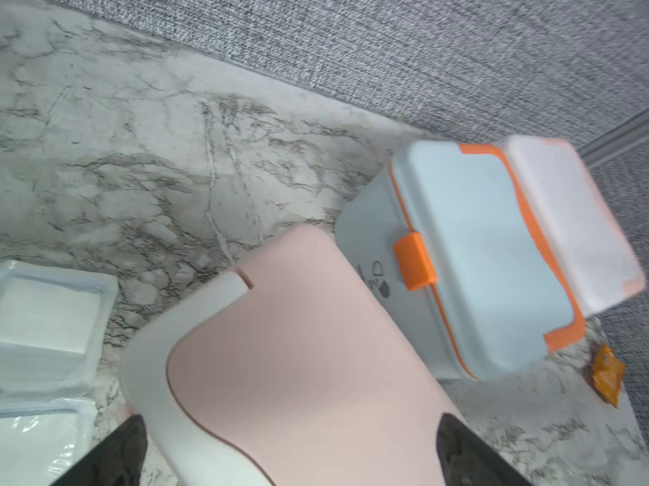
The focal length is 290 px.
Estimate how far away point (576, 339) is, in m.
0.27
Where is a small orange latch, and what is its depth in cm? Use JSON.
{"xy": [410, 249], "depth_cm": 26.6}
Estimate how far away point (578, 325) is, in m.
0.27
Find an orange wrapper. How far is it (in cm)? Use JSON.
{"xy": [609, 368], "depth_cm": 49.8}
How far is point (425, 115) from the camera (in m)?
0.57
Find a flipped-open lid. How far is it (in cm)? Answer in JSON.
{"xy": [586, 238], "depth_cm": 32.8}
